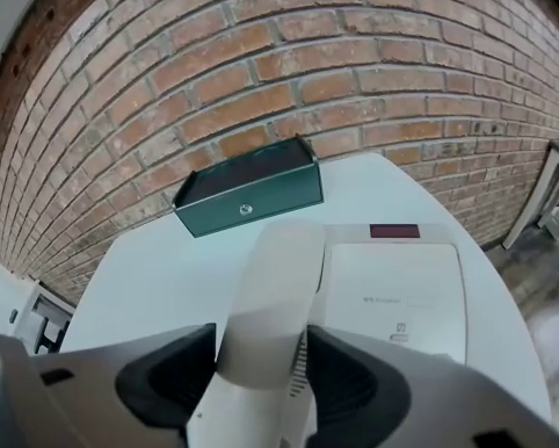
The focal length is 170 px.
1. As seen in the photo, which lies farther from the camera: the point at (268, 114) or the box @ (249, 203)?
point at (268, 114)
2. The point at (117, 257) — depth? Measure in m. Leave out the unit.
0.364
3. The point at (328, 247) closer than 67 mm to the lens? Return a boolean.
False
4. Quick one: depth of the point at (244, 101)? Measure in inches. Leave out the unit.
11.8
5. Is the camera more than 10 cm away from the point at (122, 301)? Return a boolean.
True
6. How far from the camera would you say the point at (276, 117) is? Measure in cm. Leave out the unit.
32.7
